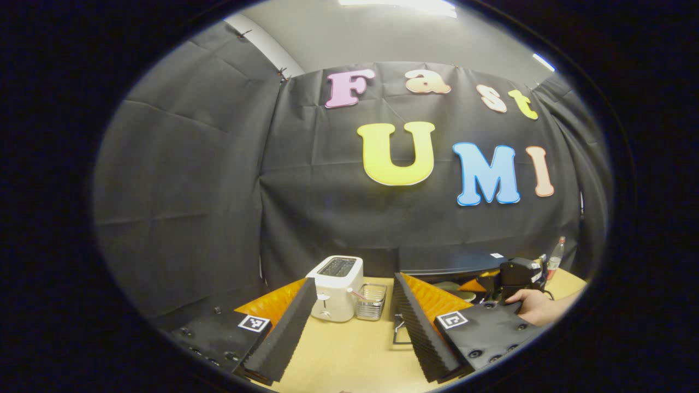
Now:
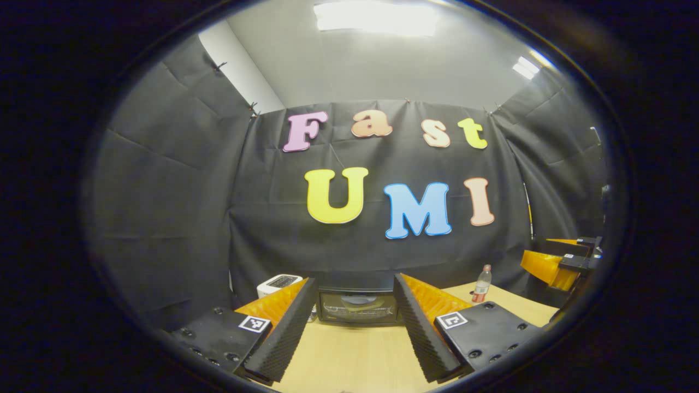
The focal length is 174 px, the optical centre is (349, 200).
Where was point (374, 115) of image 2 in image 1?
[427, 75]
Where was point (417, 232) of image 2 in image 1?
[489, 199]
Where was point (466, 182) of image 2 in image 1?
[528, 149]
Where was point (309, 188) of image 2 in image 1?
[365, 144]
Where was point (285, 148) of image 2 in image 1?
[328, 104]
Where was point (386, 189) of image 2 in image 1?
[455, 147]
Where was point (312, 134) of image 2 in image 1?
[360, 90]
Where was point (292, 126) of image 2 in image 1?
[334, 83]
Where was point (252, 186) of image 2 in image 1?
[288, 147]
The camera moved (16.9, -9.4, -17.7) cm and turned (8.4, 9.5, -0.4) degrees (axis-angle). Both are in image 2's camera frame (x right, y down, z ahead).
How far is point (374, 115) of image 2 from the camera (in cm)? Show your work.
Match in image 1: (427, 75)
Lens distortion: too large to triangulate
Estimated depth ≈ 109.3 cm
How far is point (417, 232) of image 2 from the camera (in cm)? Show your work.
Match in image 1: (489, 199)
Lens distortion: too large to triangulate
Estimated depth ≈ 86.3 cm
